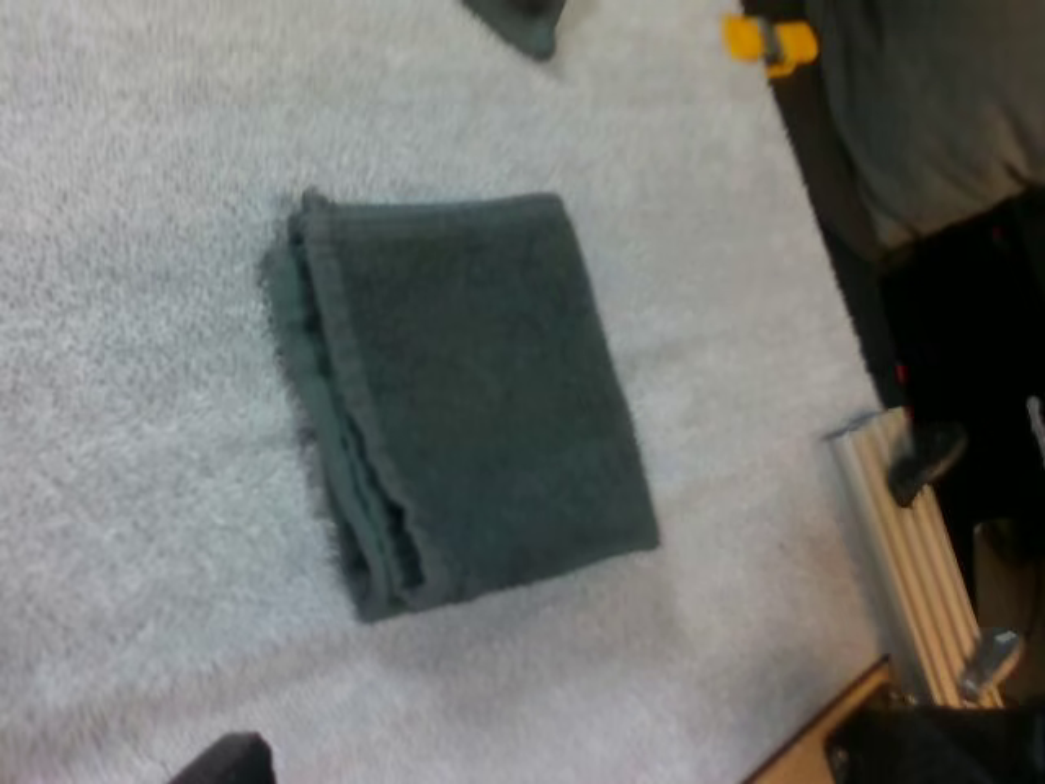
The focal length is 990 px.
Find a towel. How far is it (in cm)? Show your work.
Pixel: (448, 363)
Edges: (404, 207), (512, 585)
Span in pixels = √((512 − 404)² + (585 − 207)²) = 393 px
Actual span ≈ 12.9 cm
Depth = focal length × actual span / span in pixels = 990 × 12.9 / 393 = 32.5 cm
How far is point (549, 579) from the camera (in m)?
0.346
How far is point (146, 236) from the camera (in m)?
0.258
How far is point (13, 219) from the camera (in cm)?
23.5
